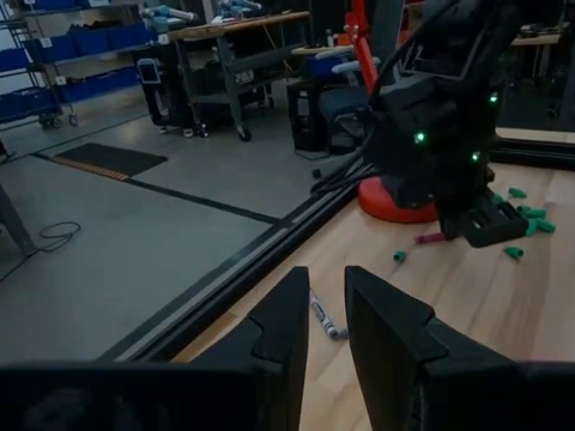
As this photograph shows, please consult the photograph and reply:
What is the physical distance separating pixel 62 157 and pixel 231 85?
206.0 cm

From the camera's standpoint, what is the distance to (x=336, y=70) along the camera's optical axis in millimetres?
2166

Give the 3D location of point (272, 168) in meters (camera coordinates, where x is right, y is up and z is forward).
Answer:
(-0.120, 0.382, 3.152)

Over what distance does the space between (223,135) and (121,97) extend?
2910 millimetres

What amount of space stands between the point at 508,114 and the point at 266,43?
8.143 ft

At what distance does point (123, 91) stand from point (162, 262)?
480.8 cm

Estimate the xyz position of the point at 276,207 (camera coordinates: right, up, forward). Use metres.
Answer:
(-0.073, 0.051, 2.549)

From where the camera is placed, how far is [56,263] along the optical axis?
90.00 inches

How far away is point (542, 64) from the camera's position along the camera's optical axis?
3.236 m

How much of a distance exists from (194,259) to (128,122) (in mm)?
3780

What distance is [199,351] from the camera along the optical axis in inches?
14.89

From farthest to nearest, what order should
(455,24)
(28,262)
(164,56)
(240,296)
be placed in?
(164,56)
(28,262)
(240,296)
(455,24)

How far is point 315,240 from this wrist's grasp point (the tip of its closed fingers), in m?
0.419

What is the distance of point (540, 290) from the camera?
38.3 cm

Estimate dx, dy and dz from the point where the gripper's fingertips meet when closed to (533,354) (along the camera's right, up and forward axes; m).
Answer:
(0.197, -0.099, 0.212)

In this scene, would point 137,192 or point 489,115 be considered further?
point 137,192

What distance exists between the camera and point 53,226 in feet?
9.008

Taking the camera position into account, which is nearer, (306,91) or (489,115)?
(489,115)

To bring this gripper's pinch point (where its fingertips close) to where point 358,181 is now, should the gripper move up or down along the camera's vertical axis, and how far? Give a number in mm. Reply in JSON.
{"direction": "up", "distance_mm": 75}

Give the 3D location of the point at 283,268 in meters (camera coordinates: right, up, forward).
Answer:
(-0.005, -0.066, 0.479)

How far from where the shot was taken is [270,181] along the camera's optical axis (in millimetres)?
2940

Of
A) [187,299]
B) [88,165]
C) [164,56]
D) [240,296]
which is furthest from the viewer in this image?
[164,56]

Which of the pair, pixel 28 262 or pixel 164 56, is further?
pixel 164 56

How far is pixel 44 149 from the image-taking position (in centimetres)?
458.2

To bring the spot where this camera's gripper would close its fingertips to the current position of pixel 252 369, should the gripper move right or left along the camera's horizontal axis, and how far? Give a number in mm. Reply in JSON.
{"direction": "left", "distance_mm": 16}

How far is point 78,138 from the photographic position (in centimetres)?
486.1

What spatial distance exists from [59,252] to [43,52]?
3.696 metres
